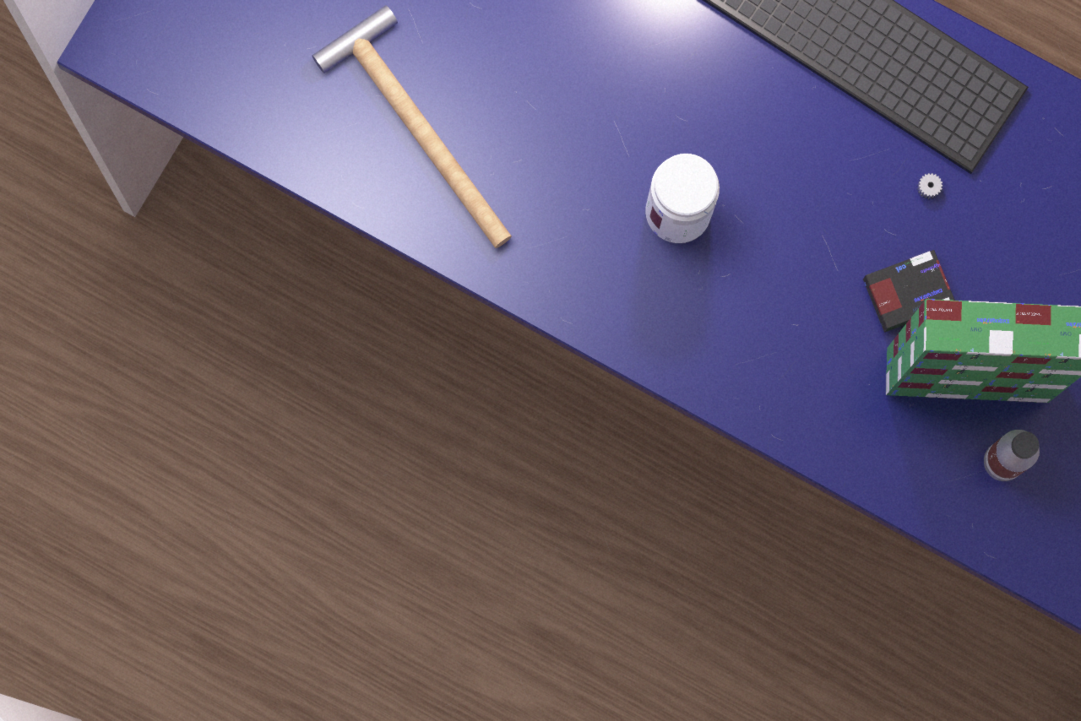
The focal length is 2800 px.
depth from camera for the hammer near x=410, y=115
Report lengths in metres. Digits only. 3.41
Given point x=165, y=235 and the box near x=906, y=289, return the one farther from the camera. point x=165, y=235
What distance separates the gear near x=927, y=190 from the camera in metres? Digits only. 3.41
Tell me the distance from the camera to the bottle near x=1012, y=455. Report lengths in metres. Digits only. 3.25
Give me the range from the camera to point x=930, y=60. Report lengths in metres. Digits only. 3.44
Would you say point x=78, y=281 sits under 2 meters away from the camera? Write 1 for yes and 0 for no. 0
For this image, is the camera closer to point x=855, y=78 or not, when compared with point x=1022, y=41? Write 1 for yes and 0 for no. 1
